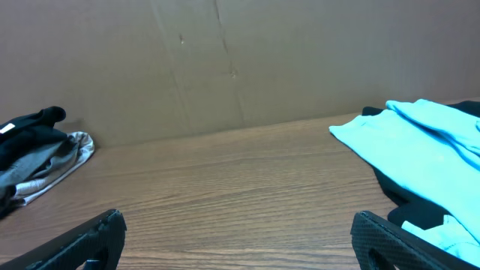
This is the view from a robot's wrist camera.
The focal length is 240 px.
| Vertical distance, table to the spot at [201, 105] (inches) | 3 |
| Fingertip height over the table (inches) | 7 |
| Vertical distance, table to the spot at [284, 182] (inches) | 0 |
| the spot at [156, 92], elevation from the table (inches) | 5 |
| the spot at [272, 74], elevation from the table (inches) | 5 |
